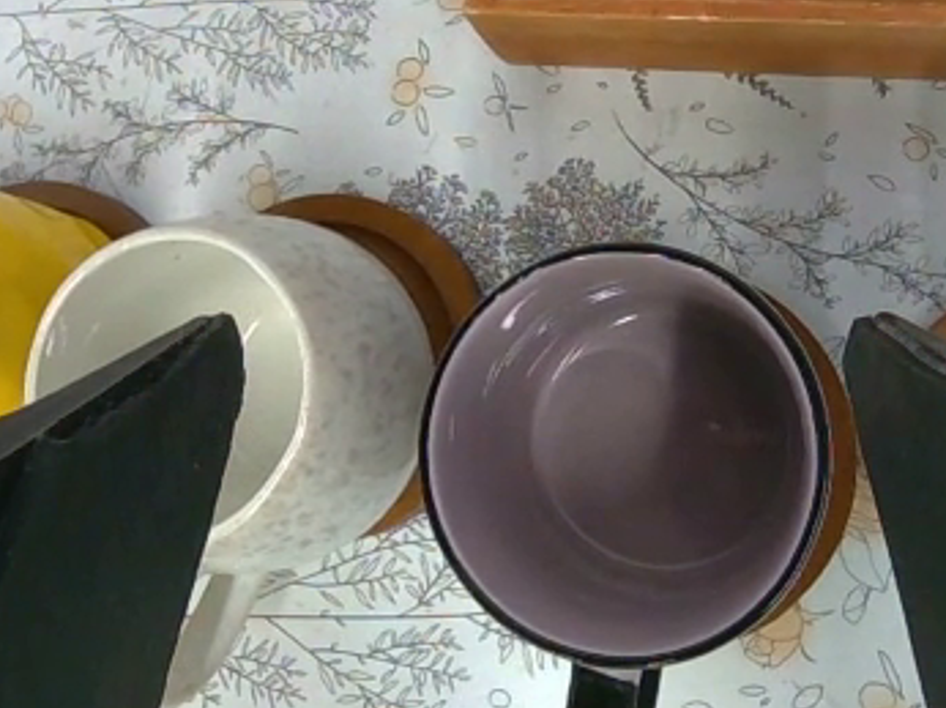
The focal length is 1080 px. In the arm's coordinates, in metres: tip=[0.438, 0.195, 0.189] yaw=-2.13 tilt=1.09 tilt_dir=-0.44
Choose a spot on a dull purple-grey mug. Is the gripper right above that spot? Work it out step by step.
Dull purple-grey mug: pixel (627, 436)
Where the gripper would land: (684, 389)
Offset right in the picture ≈ -0.017 m
Offset up in the picture ≈ -0.013 m
Picture right, in the arm's axes = (cos(yaw), sin(yaw)) = (cos(-2.13), sin(-2.13)) = (-0.531, -0.848)
Picture up, in the arm's axes = (-sin(yaw), cos(yaw)) = (0.848, -0.531)
Move = offset right × picture right + offset up × picture up = -0.017 × (-0.531, -0.848) + (-0.013) × (0.848, -0.531) = (-0.002, 0.021) m
Goal = tip + move = (0.438, 0.195) + (-0.002, 0.021) = (0.436, 0.216) m
Length of the move = √((-0.002)² + 0.021²) = 0.021 m
Lined up (within 0.02 m)? 0.021 ≥ 0.02, so no
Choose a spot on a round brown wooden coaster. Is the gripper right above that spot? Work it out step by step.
Round brown wooden coaster: pixel (425, 263)
Where the gripper would land: (684, 389)
Offset right in the picture ≈ -0.079 m
Offset up in the picture ≈ 0.039 m
Picture right, in the arm's axes = (cos(yaw), sin(yaw)) = (cos(-2.13), sin(-2.13)) = (-0.531, -0.848)
Picture up, in the arm's axes = (-sin(yaw), cos(yaw)) = (0.848, -0.531)
Move = offset right × picture right + offset up × picture up = -0.079 × (-0.531, -0.848) + 0.039 × (0.848, -0.531) = (0.075, 0.046) m
Goal = tip + move = (0.438, 0.195) + (0.075, 0.046) = (0.513, 0.241) m
Length of the move = √(0.075² + 0.046²) = 0.088 m
Lined up (within 0.02 m)? 0.088 ≥ 0.02, so no
